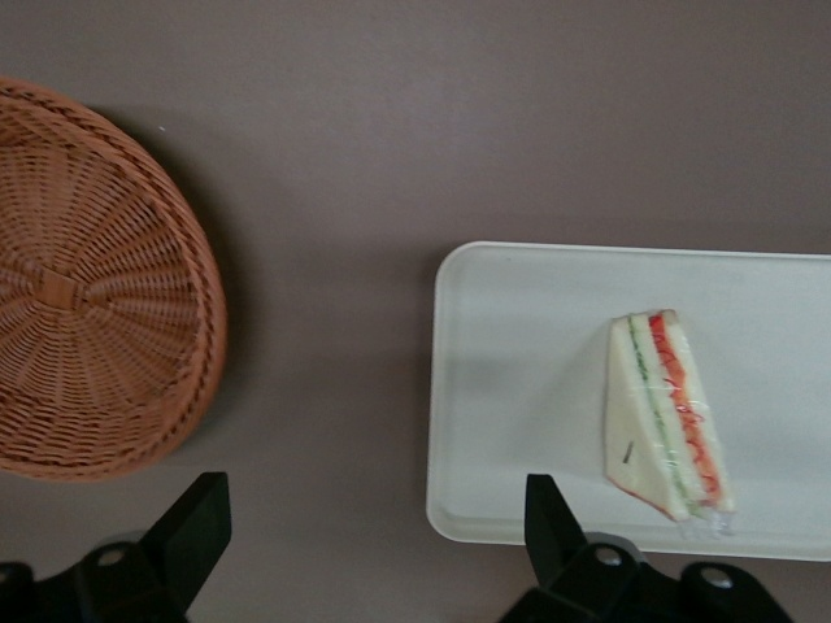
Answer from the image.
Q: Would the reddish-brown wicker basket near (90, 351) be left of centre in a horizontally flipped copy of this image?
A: no
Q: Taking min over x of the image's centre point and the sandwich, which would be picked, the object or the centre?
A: the centre
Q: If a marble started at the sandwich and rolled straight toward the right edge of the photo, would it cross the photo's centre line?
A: no
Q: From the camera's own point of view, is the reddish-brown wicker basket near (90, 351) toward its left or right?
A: left
